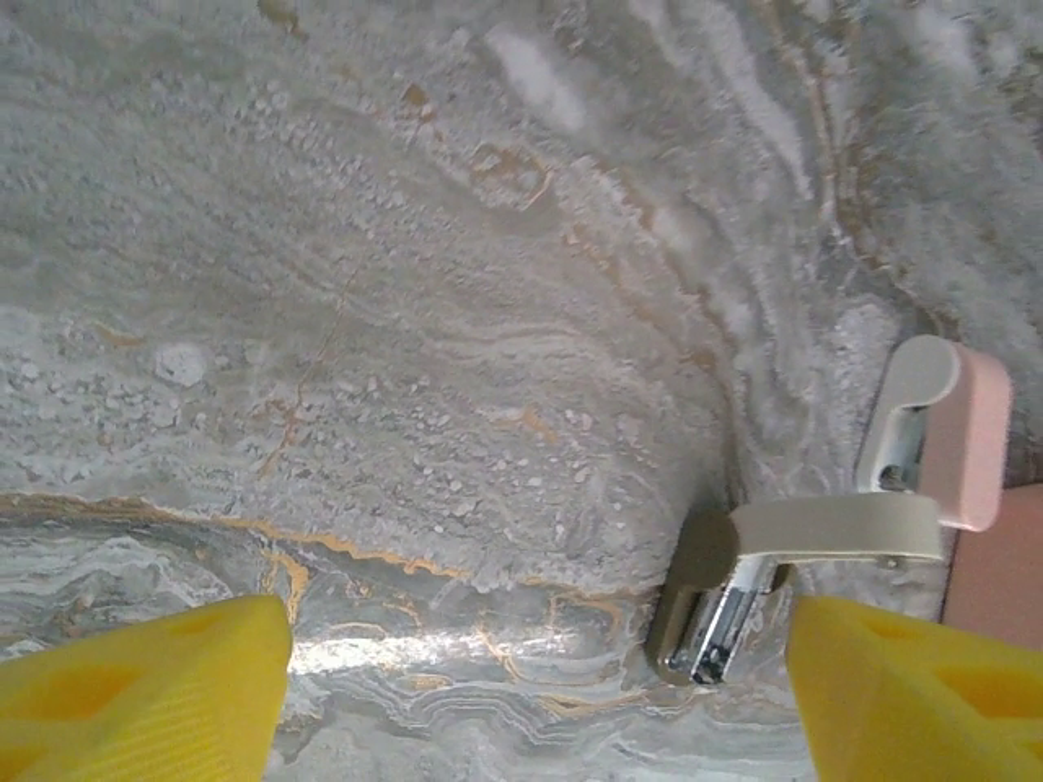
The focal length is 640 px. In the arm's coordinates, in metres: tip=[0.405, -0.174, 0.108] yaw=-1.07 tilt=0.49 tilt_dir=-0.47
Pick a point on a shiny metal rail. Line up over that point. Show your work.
Shiny metal rail: at (729, 621)
Spot straight below the gripper: (402, 466)
Gap right in the image ≈ 0.102 m
Gap up in the image ≈ -0.060 m
Image right, in the arm's axes = (cos(yaw), sin(yaw)) = (cos(-1.07), sin(-1.07)) = (0.480, -0.877)
Image up, in the arm's axes = (-sin(yaw), cos(yaw)) = (0.877, 0.480)
Move = gap right × image right + gap up × image up = 0.102 × (0.480, -0.877) + (-0.060) × (0.877, 0.480) = (-0.004, -0.118) m
Target = tip + move = (0.405, -0.174) + (-0.004, -0.118) = (0.401, -0.292) m
Distance to move = √((-0.004)² + (-0.118)²) = 0.118 m
Lined up to begin with (within 0.02 m)? 0.118 ≥ 0.02, so no
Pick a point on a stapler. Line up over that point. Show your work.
Stapler: at (960, 437)
Spot straight below the gripper: (402, 466)
Gap right in the image ≈ 0.183 m
Gap up in the image ≈ -0.002 m
Image right, in the arm's axes = (cos(yaw), sin(yaw)) = (cos(-1.07), sin(-1.07)) = (0.480, -0.877)
Image up, in the arm's axes = (-sin(yaw), cos(yaw)) = (0.877, 0.480)
Move = gap right × image right + gap up × image up = 0.183 × (0.480, -0.877) + (-0.002) × (0.877, 0.480) = (0.086, -0.161) m
Target = tip + move = (0.405, -0.174) + (0.086, -0.161) = (0.491, -0.335) m
Distance to move = √(0.086² + (-0.161)²) = 0.183 m
Lined up to begin with (within 0.02 m)? 0.183 ≥ 0.02, so no
